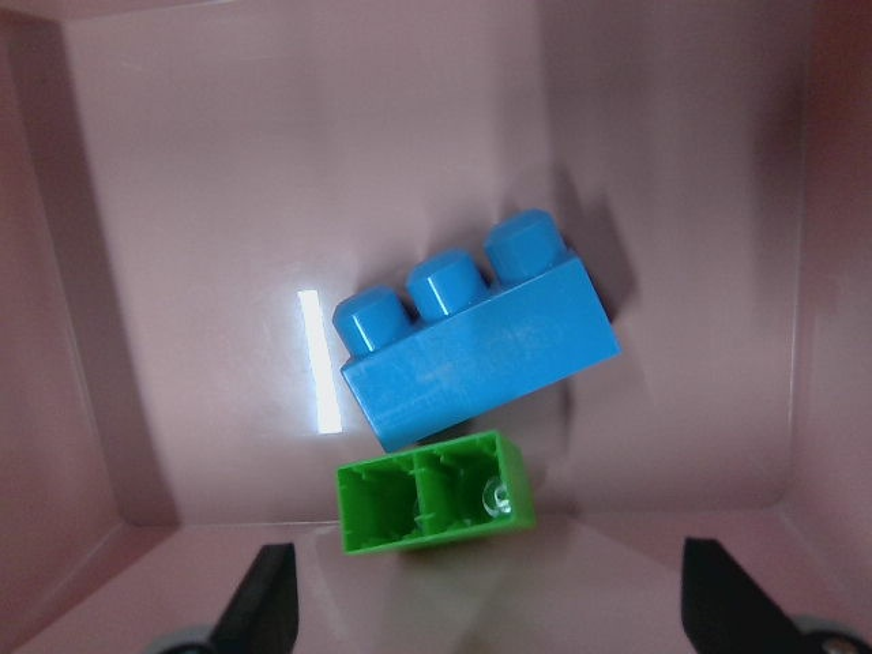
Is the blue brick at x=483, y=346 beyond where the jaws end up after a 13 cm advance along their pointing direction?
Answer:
no
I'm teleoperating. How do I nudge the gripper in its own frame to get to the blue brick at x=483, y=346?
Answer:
right 0.4 cm, up 4.3 cm, forward 7.4 cm
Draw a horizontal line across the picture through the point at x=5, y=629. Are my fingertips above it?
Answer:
yes
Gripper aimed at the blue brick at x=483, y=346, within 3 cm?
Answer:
no
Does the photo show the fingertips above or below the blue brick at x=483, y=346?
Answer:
below
